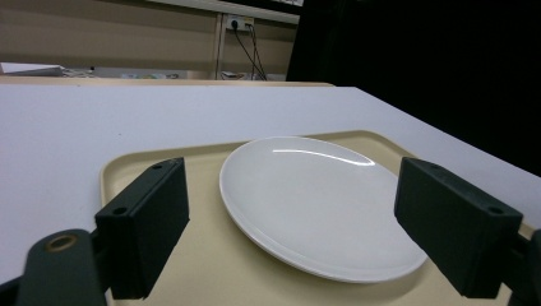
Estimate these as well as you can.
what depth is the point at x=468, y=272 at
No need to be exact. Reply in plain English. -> From where the picture was taken, the point at x=468, y=272 is about 7 centimeters away.
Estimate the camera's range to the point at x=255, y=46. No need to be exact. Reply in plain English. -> The point at x=255, y=46 appears at a camera distance of 159 centimeters.
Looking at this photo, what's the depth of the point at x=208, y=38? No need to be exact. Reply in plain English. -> From where the picture was taken, the point at x=208, y=38 is about 142 centimeters away.
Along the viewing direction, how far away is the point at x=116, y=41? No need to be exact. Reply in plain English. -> The distance from the camera to the point at x=116, y=41 is 120 centimeters.
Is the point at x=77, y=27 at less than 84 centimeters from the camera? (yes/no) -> No
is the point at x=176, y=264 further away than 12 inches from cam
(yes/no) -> No
